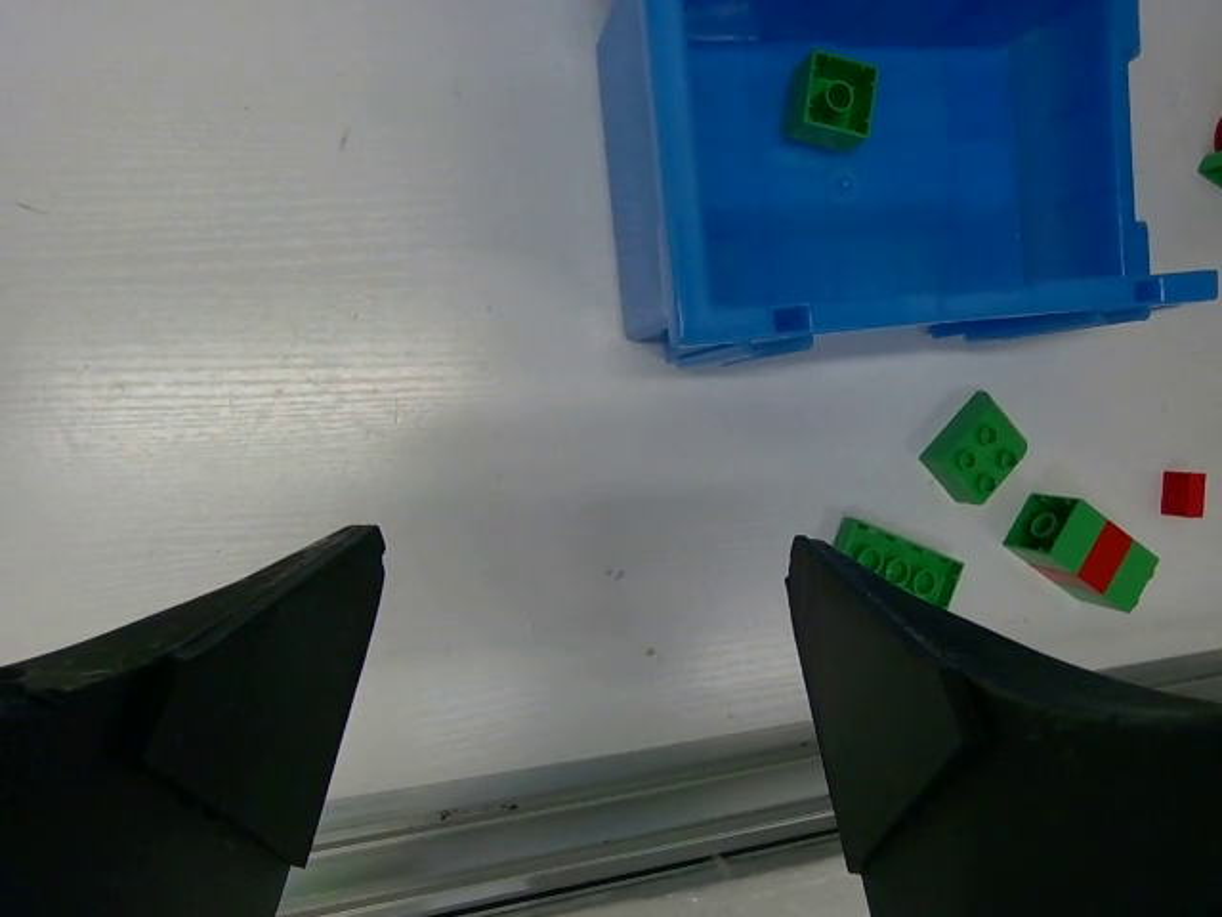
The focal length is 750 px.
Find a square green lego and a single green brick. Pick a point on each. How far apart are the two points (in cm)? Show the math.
Square green lego: at (972, 446), depth ≈ 35.2 cm
Single green brick: at (835, 96), depth ≈ 32.8 cm
Offset across the image ≈ 16.9 cm
Depth offset = 35.2 − 32.8 = 2.4 cm
Distance = √(offset across the image² + depth offset²) = √(16.9² + 2.4²) = 17.1 cm
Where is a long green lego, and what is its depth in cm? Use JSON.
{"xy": [898, 560], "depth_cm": 35.3}
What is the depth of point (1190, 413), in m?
0.402
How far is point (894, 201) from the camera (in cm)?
35.3
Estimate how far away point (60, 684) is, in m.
0.071
